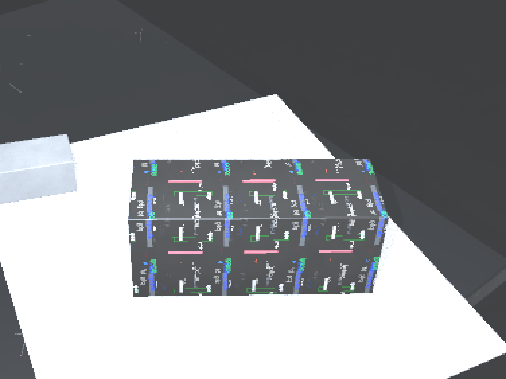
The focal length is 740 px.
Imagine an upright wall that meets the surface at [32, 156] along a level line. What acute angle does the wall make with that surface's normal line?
0 deg.

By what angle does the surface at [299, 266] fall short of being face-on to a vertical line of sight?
90 deg.

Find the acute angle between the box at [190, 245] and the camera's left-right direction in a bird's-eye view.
4 deg.

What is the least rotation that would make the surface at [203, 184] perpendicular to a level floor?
90 deg.

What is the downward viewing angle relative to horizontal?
41 deg.

